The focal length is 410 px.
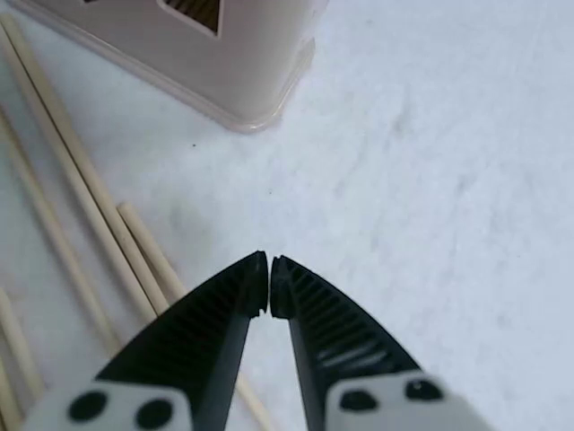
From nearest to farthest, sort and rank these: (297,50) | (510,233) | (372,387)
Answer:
(372,387) → (297,50) → (510,233)

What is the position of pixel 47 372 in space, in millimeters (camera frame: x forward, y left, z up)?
(159, 91, -63)

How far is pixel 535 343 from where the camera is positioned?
20.7 centimetres

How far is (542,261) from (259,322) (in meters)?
0.156

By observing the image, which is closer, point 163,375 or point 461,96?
point 163,375

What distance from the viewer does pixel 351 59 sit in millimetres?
225

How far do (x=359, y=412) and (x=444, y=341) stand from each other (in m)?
0.143

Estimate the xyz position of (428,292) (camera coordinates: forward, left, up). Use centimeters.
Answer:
(20.1, -7.2, -4.1)

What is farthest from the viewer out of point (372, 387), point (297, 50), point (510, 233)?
point (510, 233)

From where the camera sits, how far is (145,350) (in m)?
0.090

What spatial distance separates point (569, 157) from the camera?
0.790 feet

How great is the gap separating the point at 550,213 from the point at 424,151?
0.080 m

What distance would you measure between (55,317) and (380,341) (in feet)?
0.442

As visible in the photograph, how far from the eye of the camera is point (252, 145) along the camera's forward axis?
0.657ft

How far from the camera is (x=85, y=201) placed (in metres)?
0.177

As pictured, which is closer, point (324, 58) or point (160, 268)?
point (160, 268)

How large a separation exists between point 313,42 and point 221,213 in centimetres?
10.7

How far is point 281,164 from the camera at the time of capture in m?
0.201

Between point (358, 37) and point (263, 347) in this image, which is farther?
point (358, 37)

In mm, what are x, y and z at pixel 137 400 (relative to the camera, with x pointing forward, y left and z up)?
(74, 26, -35)

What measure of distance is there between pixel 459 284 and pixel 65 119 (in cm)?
20.3

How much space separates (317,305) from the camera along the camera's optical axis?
107mm

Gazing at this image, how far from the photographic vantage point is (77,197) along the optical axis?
177mm
